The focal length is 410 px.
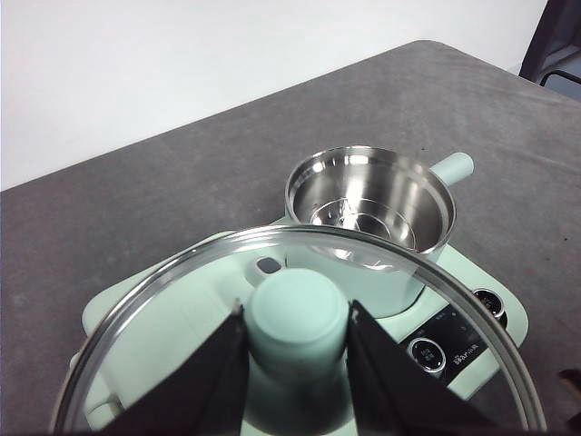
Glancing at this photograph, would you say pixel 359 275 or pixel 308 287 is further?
pixel 359 275

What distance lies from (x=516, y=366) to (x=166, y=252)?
0.435m

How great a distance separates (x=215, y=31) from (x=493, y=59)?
1012 mm

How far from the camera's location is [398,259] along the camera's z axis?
184 mm

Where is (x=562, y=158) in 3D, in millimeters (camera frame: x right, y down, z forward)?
(435, -98, 680)

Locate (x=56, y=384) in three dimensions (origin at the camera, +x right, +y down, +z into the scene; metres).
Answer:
(-0.229, 0.158, 0.394)

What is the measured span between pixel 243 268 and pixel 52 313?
0.744ft

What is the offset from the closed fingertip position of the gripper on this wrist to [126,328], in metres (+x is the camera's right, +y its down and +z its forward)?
(-0.069, 0.014, 0.041)

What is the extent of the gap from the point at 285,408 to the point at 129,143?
2.086 ft

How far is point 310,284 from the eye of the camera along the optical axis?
0.394 ft

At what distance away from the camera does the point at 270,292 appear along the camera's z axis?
11.7 centimetres

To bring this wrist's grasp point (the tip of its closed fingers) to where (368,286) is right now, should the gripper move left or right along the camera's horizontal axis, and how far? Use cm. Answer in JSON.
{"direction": "right", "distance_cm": 6.0}

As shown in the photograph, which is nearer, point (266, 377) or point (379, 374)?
point (379, 374)

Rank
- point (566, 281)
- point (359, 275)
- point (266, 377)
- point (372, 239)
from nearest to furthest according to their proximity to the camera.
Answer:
point (266, 377) → point (372, 239) → point (359, 275) → point (566, 281)

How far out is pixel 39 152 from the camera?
0.582 metres

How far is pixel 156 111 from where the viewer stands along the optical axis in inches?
26.02

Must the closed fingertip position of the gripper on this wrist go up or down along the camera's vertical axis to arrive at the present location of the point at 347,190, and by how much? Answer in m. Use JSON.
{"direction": "up", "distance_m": 0.060}

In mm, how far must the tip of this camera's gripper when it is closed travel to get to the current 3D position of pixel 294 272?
14

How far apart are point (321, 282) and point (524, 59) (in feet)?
5.439

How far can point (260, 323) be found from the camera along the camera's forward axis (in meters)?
0.108

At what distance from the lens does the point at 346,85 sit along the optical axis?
82.4cm

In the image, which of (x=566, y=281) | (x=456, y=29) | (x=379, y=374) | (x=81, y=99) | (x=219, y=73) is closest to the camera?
(x=379, y=374)

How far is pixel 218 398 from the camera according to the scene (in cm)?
8.1

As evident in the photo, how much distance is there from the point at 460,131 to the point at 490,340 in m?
0.643

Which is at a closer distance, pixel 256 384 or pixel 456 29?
pixel 256 384

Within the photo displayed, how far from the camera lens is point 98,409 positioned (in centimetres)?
30.9

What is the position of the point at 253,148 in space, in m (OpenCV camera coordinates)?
(-0.070, -0.113, 0.665)
